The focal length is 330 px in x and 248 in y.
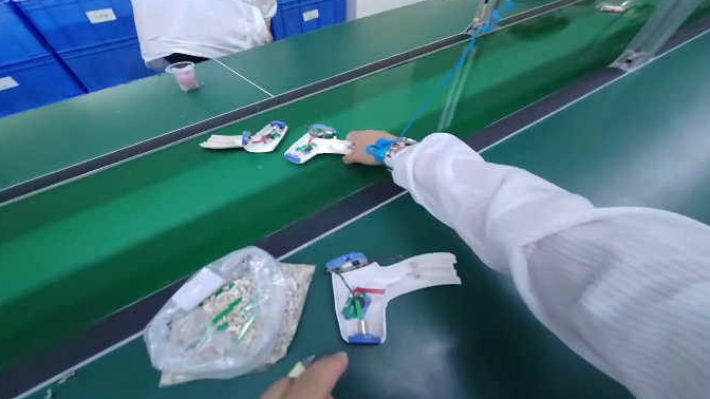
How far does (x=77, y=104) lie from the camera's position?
2.233 ft

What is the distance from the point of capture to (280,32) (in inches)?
67.06

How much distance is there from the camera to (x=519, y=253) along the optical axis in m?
0.276

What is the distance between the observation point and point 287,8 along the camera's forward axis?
1.519m

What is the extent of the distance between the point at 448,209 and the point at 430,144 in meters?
0.107

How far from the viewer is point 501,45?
6.048ft

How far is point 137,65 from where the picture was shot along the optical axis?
1.321 m

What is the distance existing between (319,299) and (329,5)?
6.789 feet

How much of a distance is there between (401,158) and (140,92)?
0.701m

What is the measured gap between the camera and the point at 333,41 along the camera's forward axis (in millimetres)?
1181

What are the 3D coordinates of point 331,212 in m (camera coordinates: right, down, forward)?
(-0.034, 0.020, 0.475)

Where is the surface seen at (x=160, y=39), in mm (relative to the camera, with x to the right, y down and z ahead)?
(-611, -655, 840)

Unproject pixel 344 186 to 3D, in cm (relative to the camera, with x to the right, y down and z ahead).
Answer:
(-1.7, -2.9, 51.6)

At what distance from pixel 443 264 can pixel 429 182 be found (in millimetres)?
128

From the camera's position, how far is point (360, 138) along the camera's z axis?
0.531 metres

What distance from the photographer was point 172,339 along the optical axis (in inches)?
13.65
